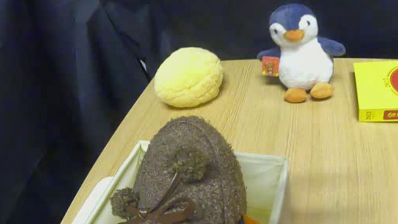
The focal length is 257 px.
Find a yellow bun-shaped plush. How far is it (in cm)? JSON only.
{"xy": [188, 77], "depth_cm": 53.3}
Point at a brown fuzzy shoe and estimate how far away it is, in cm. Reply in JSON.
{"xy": [183, 191], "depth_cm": 13.0}
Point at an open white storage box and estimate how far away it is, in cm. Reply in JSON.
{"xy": [268, 179], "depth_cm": 27.0}
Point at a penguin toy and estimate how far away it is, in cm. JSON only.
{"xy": [301, 55], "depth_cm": 49.6}
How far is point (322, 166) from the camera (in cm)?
41.1
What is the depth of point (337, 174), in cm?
39.1
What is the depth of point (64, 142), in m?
0.781
